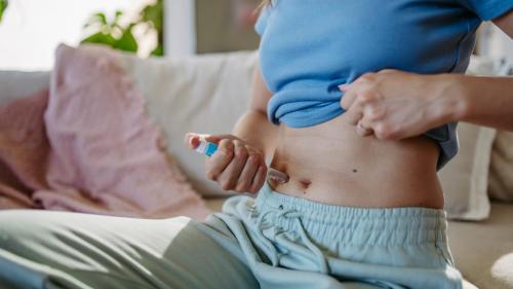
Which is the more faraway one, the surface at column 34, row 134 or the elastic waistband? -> The surface at column 34, row 134
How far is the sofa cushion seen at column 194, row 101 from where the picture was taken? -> ~2.66 m
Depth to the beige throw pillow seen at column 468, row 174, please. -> ~2.35 m
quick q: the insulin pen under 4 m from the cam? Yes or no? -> Yes
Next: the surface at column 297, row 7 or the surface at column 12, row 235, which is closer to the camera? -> The surface at column 12, row 235
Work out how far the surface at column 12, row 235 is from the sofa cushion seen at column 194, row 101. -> ~1.36 m
